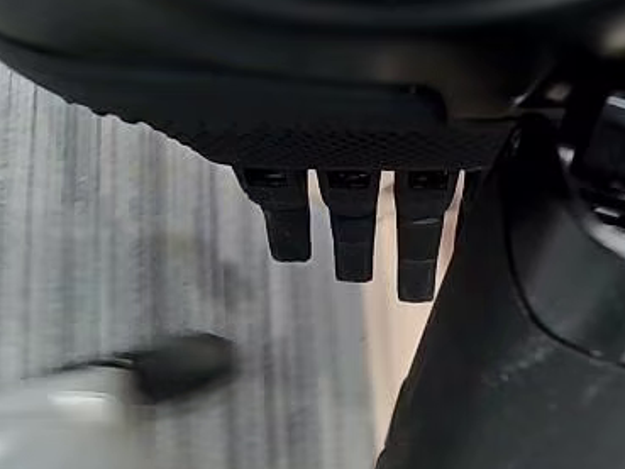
**Question:** Work out how far the spot at (109, 188) is from the camera's viewpoint.
Options: 660 millimetres | 4554 millimetres | 2392 millimetres | 1257 millimetres
**Answer:** 660 millimetres

**Question:** closer one? the spot at (146, 117) / the spot at (353, 385)
Options: the spot at (146, 117) | the spot at (353, 385)
**Answer:** the spot at (146, 117)

**Question:** The spot at (422, 447) is how far from the spot at (353, 385)?
Options: 343 millimetres | 677 millimetres | 1335 millimetres | 2634 millimetres
**Answer:** 677 millimetres

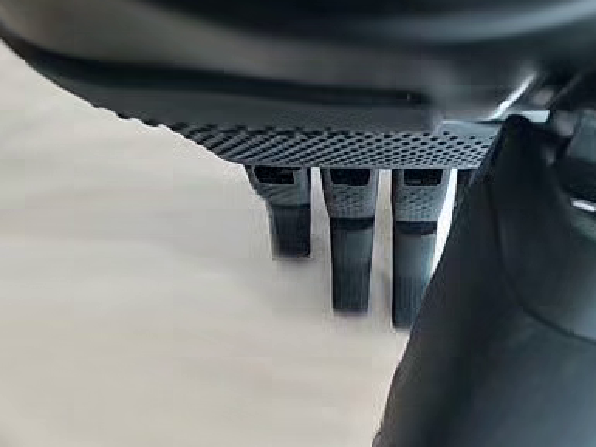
**Question:** Work out how far the spot at (458, 5) is from the camera's viewpoint.
Options: 47 millimetres | 25 millimetres
**Answer:** 47 millimetres

**Question:** closer one? the spot at (175, 71) / the spot at (304, 144)
Options: the spot at (304, 144) | the spot at (175, 71)
**Answer:** the spot at (175, 71)

**Question:** The spot at (109, 54) is how far from the spot at (304, 144)?
Options: 72 millimetres | 34 millimetres | 8 millimetres | 16 millimetres
**Answer:** 34 millimetres

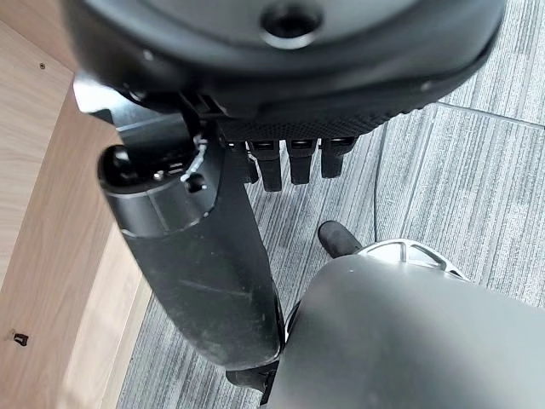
**Question:** Work out how far the spot at (448, 135) is from the camera's viewpoint.
Options: 587 millimetres | 369 millimetres
**Answer:** 587 millimetres

**Question:** closer one? the spot at (316, 371) / the spot at (319, 125)
Options: the spot at (316, 371) | the spot at (319, 125)
**Answer:** the spot at (319, 125)

**Question:** The spot at (482, 229) is how far from the spot at (319, 125)?
Options: 1217 millimetres | 670 millimetres
**Answer:** 670 millimetres

